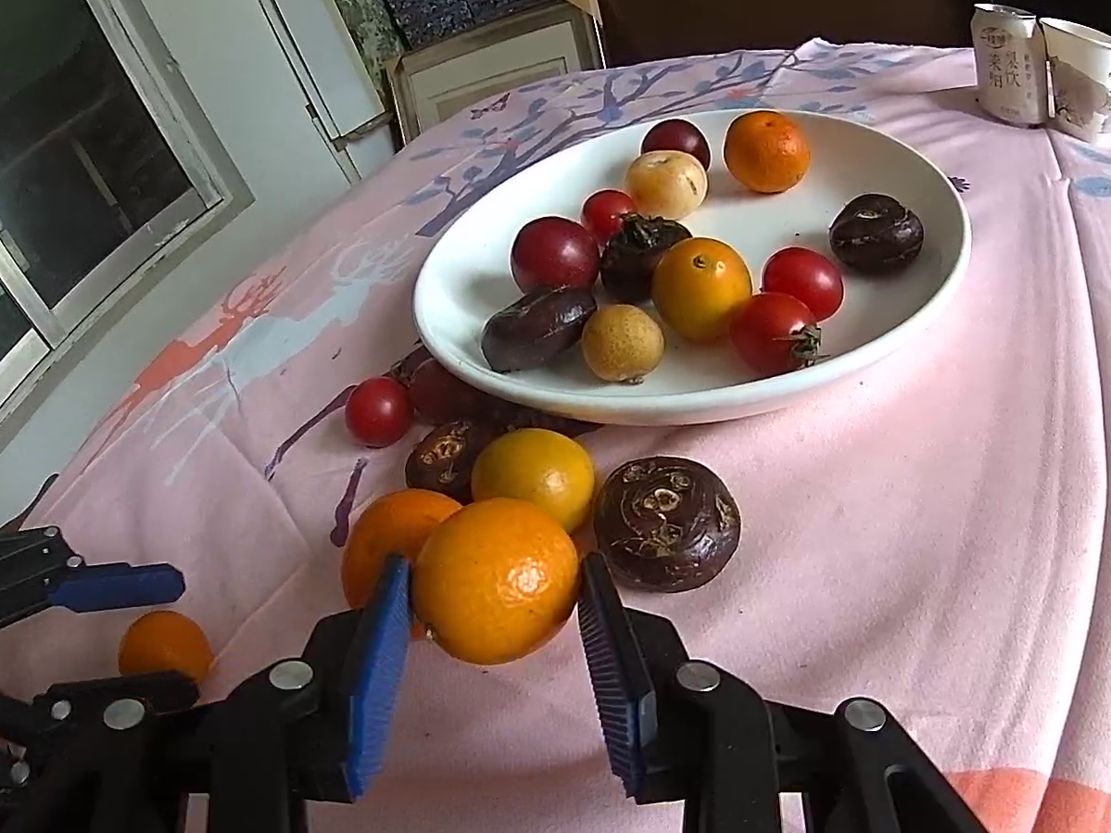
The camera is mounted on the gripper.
Q1. For the white plate @ (464, 284) to reach the orange @ (495, 573), which vertical direction in the image does it need to move?
A1. Down

Q2. Is the orange @ (495, 573) less than 0.073 meters wide from edge to edge?
A2. Yep

Q3. The orange @ (495, 573) is the goal; which way does the white plate @ (464, 284) move relative to the camera: farther or closer?
A3. Closer

